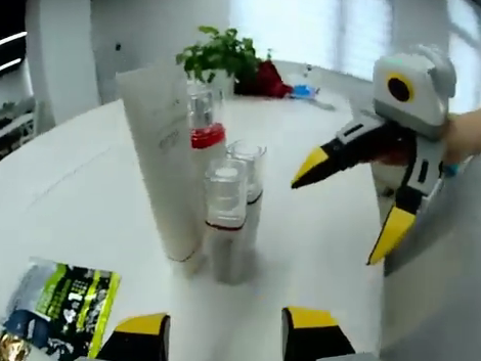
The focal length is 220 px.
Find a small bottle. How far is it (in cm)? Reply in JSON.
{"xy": [226, 178], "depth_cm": 14.0}
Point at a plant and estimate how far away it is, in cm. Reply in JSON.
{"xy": [228, 53], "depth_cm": 72.8}
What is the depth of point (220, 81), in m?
0.834
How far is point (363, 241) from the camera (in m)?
0.248
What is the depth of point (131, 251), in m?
0.241
